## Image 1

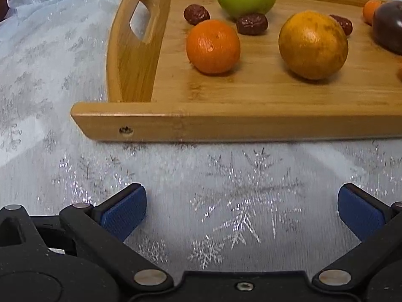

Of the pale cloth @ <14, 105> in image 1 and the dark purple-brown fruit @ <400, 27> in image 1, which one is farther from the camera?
The dark purple-brown fruit.
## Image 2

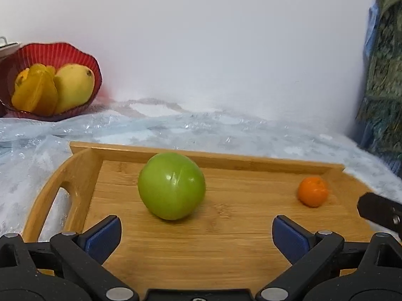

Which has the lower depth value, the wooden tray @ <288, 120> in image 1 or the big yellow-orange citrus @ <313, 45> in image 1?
The wooden tray is nearer.
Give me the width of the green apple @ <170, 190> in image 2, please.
Somewhere near 6.0 cm.
